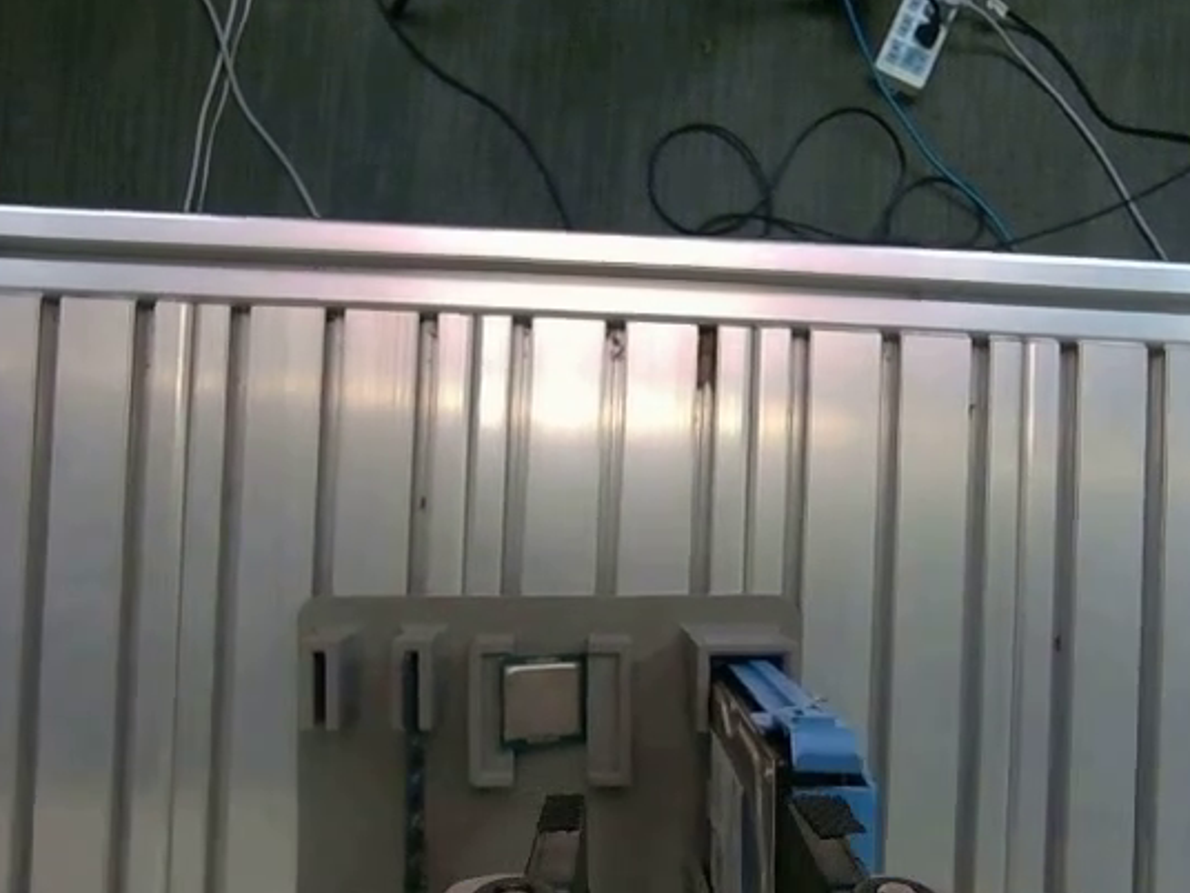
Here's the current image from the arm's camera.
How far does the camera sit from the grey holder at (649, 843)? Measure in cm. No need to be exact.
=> That's 36 cm.
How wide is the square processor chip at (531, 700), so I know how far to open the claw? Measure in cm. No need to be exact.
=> Looks like 3 cm.
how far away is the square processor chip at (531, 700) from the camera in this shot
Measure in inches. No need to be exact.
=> The camera is 14 in from the square processor chip at (531, 700).
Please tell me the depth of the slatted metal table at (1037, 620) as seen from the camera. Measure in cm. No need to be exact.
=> It's 38 cm away.
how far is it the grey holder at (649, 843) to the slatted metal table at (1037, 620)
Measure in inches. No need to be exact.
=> I'd say 8 in.
